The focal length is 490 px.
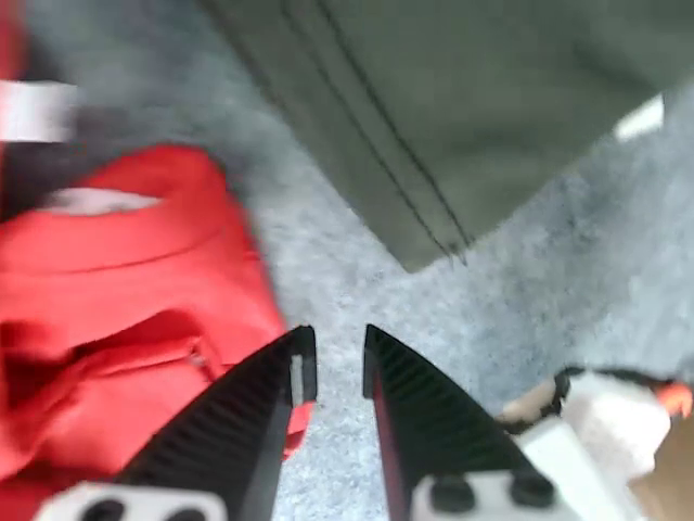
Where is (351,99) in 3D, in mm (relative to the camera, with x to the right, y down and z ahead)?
(2, -44, 132)

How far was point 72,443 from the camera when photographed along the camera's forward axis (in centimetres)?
14.7

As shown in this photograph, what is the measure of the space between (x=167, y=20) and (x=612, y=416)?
231mm

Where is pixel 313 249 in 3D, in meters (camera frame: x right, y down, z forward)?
(-0.010, -0.004, 0.157)

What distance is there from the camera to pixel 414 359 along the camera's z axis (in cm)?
11.2

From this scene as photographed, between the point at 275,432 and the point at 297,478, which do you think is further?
the point at 297,478

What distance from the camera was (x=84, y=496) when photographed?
73 millimetres

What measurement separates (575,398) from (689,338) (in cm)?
6.1

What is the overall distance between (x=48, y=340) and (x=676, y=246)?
21.5cm

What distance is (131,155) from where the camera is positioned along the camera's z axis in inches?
4.86

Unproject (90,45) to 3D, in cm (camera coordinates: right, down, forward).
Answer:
(-5.8, -4.9, 11.2)

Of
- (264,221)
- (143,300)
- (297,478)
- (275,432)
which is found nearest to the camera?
(275,432)

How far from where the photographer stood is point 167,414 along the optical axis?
0.156 meters

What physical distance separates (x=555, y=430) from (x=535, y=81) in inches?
5.94

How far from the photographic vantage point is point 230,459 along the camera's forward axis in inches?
3.38

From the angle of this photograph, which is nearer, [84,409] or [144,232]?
[144,232]

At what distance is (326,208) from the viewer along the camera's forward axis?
14.9cm

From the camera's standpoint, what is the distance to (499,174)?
155 millimetres

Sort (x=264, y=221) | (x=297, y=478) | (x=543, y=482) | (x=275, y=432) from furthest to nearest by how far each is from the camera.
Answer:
(x=297, y=478) → (x=264, y=221) → (x=275, y=432) → (x=543, y=482)

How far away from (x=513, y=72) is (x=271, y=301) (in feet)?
0.308

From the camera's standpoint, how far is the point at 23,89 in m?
0.099

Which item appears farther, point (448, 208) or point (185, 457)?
point (448, 208)

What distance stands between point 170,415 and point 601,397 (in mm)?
179
